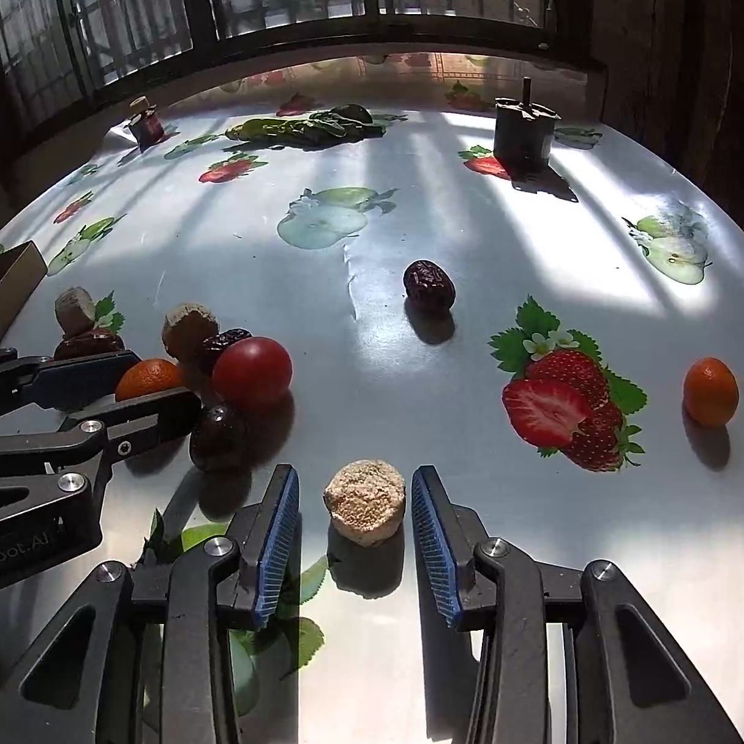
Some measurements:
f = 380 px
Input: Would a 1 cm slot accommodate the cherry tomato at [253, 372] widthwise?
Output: no
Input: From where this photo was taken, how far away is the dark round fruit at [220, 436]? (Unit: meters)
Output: 0.126 m
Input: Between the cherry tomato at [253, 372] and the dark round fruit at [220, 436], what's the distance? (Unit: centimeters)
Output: 2.6 cm
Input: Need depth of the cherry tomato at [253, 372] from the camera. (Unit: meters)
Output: 0.133 m
